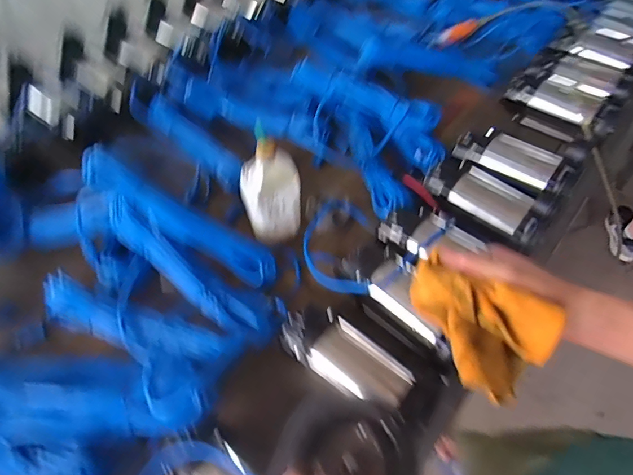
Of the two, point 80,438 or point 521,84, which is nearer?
point 80,438

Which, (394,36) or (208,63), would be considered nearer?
(208,63)

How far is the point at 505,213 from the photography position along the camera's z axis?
0.771m

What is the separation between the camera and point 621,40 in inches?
45.45

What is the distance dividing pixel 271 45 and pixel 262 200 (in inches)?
23.74

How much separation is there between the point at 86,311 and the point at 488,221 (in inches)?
28.59

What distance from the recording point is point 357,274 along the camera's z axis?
0.673 meters

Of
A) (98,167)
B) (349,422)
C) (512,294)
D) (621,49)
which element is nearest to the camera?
(512,294)

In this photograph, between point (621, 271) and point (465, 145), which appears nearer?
point (465, 145)

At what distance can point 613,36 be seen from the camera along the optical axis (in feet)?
3.875

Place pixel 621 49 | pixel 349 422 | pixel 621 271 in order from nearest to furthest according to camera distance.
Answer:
pixel 349 422 → pixel 621 49 → pixel 621 271

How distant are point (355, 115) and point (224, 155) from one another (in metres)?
0.316

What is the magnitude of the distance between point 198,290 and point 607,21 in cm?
135.7

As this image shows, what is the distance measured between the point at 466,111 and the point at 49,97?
3.373ft

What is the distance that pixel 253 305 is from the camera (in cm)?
70.3

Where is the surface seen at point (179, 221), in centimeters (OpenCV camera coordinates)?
(-23.9, -2.7, 73.2)

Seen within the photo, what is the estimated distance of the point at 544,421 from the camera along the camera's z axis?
57.72 inches

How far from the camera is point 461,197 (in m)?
0.788

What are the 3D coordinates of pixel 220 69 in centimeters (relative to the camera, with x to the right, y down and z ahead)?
(-24.6, -43.1, 107.8)

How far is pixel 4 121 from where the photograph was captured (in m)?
0.970

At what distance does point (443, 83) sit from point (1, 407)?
1.095 metres

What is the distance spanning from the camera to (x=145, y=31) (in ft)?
3.749

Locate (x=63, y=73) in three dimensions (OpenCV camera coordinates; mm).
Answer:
(-605, -392, 1007)
